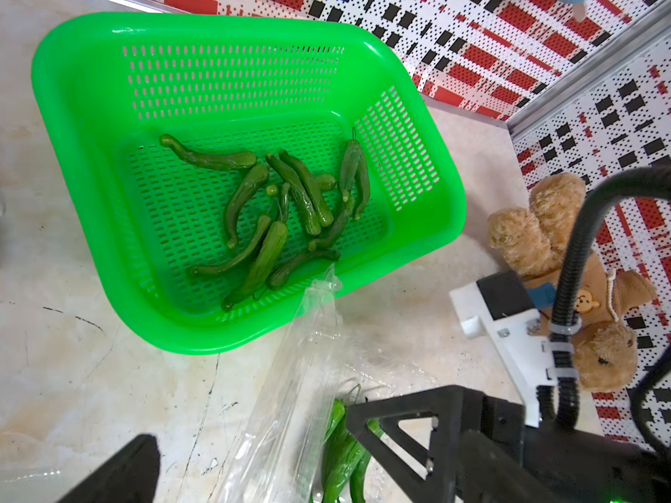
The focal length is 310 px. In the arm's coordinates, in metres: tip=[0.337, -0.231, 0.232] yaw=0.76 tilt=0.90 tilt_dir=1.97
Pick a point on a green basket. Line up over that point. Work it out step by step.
Green basket: at (260, 85)
Going straight down, the gripper lands at: (207, 416)
Offset right in the image ≈ 0.018 m
Offset up in the image ≈ 0.332 m
Image right, in the arm's axes = (cos(yaw), sin(yaw)) = (cos(0.76), sin(0.76)) = (0.725, 0.689)
Image up, in the arm's axes = (-sin(yaw), cos(yaw)) = (-0.689, 0.725)
Move = offset right × image right + offset up × image up = 0.018 × (0.725, 0.689) + 0.332 × (-0.689, 0.725) = (-0.216, 0.253) m
Goal = tip + move = (0.337, -0.231) + (-0.216, 0.253) = (0.121, 0.022) m
Length of the move = √((-0.216)² + 0.253²) = 0.333 m
Lined up before moving (within 0.02 m)? 0.333 ≥ 0.02, so no
